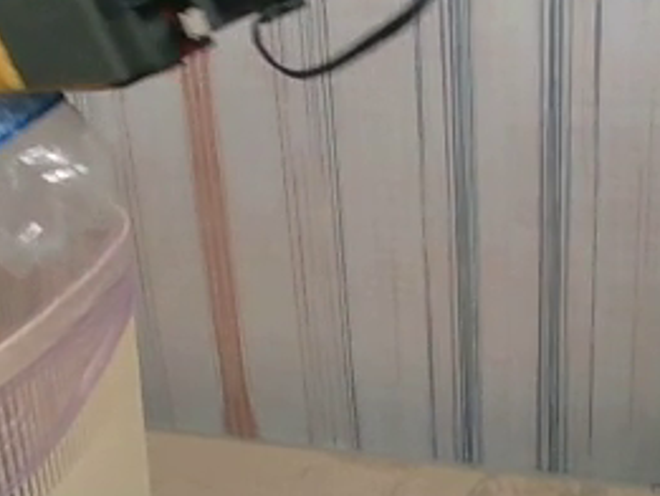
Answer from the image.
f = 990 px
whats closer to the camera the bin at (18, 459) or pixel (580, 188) The bin at (18, 459)
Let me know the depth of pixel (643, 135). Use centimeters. Roughly 75.2 centimeters
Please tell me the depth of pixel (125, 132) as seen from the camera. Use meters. Roughly 0.884 meters
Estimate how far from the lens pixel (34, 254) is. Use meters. Roughly 0.381 meters
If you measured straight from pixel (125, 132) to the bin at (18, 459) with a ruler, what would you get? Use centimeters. Roughly 44.5 centimeters
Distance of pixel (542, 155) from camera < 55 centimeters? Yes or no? No
